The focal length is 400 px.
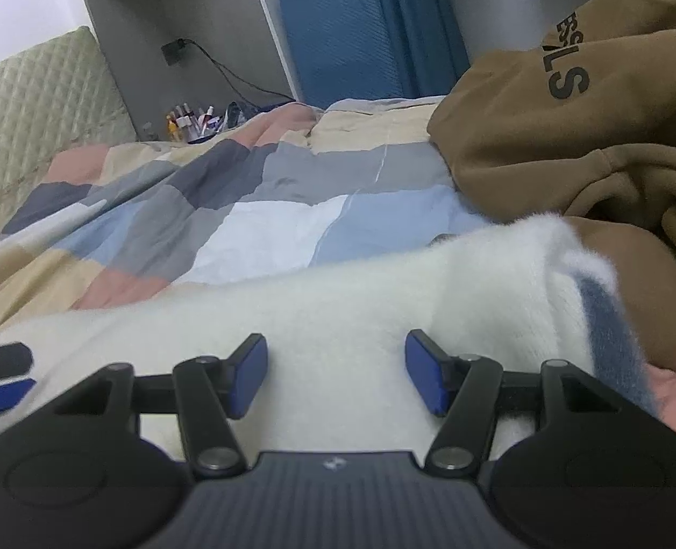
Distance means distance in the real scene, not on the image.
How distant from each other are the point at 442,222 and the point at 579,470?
32.6 cm

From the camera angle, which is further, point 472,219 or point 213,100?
point 213,100

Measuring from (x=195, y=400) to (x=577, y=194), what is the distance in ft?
0.88

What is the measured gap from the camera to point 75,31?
0.90 metres

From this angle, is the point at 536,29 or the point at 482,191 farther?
the point at 536,29

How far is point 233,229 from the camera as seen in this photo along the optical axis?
503 mm

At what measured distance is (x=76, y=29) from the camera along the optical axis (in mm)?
902

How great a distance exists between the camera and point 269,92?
1.43m

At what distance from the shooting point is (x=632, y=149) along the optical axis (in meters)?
0.22

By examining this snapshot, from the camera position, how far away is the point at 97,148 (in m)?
0.78

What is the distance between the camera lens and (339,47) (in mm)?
1240

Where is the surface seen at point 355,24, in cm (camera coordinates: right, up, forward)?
(6.2, 84.9, 117.3)

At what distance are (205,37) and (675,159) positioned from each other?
1.61 metres

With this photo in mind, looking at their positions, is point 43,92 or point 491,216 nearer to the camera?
point 491,216

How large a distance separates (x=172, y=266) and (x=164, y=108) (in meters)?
1.16

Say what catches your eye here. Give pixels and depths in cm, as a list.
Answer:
- hoodie (616, 130): 23.8 cm

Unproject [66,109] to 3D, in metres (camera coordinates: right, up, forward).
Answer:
(-0.814, 0.478, 0.917)

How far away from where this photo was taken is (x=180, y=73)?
1386mm
